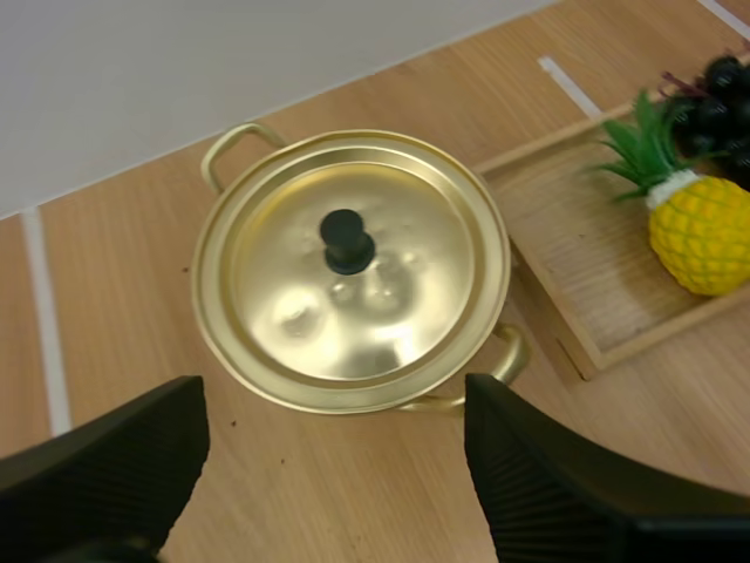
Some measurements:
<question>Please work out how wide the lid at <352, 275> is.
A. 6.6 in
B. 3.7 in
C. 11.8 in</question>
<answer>A</answer>
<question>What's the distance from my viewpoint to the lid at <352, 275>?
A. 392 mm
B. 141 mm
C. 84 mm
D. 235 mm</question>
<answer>D</answer>
